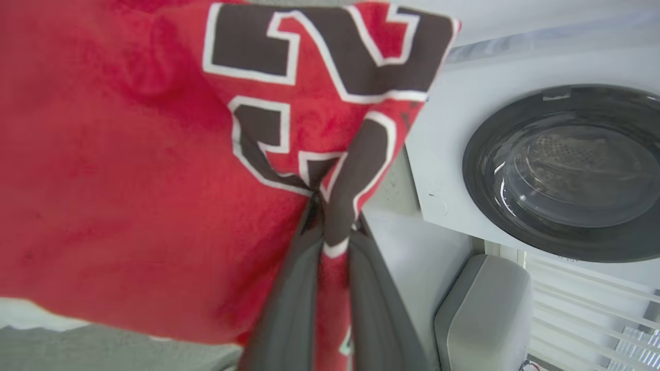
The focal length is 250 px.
Q1. Range to the surface at (149, 347), in cm? Answer in JSON.
A1. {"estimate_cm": 16.1}

Q2. Please report the distance between the lens and the surface at (84, 346). Measure in cm. Answer in JSON.
A2. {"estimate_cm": 13.7}

Q3. Camera distance of the surface at (89, 337), in cm? Answer in JSON.
A3. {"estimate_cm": 13.7}

Q4. Less than 70 cm from the camera: is that where the surface at (600, 88) is? Answer in JSON.
A4. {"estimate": true}

Q5. What's the distance from my viewpoint to the surface at (586, 17), in cm? Answer in JSON.
A5. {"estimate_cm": 39.3}

Q6. Estimate how far the surface at (600, 88) lies from the surface at (149, 347) in the physical scene. Measure in cm. Answer in JSON.
A6. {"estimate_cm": 66.8}

